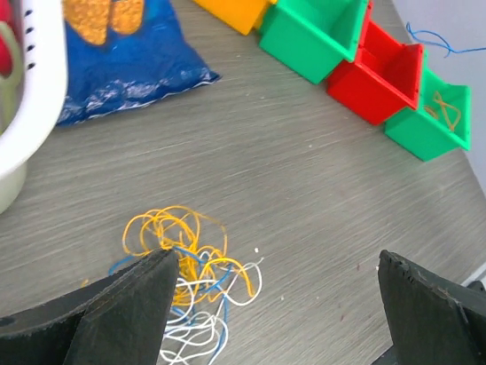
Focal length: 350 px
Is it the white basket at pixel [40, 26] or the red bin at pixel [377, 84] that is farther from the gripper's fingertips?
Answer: The red bin
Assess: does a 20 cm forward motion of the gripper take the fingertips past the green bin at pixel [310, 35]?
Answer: No
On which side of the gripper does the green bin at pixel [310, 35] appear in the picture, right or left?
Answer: Right
